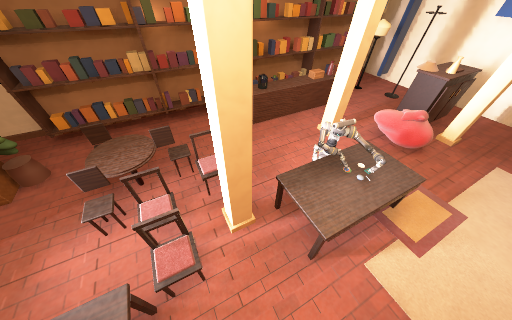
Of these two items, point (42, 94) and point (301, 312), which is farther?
point (42, 94)

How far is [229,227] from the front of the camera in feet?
8.888

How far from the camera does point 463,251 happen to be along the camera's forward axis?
2585mm

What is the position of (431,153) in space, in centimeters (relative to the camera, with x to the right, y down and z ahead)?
(391.1, -14.5, 413.5)

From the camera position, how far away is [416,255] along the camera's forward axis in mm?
2533

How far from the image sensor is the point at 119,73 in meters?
3.791

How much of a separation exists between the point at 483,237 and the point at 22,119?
879.6 cm

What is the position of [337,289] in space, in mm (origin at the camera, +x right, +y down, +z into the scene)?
(989, 1572, 2252)

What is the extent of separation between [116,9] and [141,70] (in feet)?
3.377

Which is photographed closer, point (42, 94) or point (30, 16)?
point (30, 16)

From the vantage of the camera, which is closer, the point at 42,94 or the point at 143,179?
the point at 143,179

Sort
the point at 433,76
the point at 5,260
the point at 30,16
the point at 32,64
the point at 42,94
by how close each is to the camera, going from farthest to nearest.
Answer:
the point at 433,76
the point at 42,94
the point at 32,64
the point at 30,16
the point at 5,260

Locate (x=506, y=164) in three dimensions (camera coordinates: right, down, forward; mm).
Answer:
(5290, 95, 3918)

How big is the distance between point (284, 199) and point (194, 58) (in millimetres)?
3728

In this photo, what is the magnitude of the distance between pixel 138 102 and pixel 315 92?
4490mm

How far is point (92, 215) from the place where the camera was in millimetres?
2369

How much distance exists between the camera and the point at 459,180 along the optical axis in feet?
11.704

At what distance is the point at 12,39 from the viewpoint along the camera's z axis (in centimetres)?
309.9

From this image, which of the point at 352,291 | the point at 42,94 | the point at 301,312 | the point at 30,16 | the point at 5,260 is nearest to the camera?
the point at 301,312

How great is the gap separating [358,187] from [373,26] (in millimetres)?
2774

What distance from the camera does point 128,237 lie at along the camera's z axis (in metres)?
2.663

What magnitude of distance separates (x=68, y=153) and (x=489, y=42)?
34.718 ft

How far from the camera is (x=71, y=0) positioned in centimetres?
313.1
